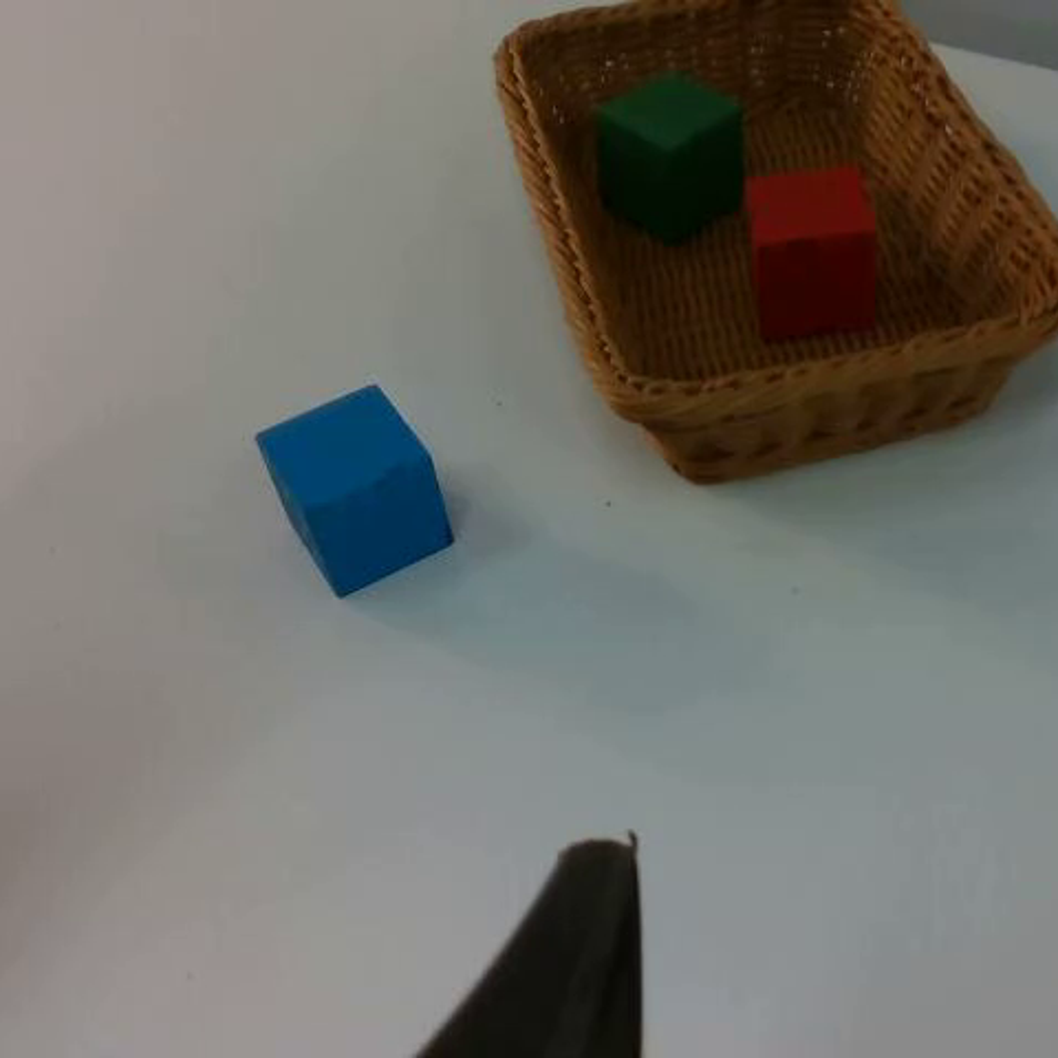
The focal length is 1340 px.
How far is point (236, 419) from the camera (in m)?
0.575
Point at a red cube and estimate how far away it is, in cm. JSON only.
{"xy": [810, 219], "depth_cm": 54.4}
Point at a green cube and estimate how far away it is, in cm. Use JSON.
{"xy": [671, 133], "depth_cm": 59.2}
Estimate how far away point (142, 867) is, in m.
0.438
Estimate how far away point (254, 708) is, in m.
0.477
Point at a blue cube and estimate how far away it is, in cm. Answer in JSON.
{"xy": [349, 463], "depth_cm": 48.6}
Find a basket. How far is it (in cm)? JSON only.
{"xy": [838, 82], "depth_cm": 68.1}
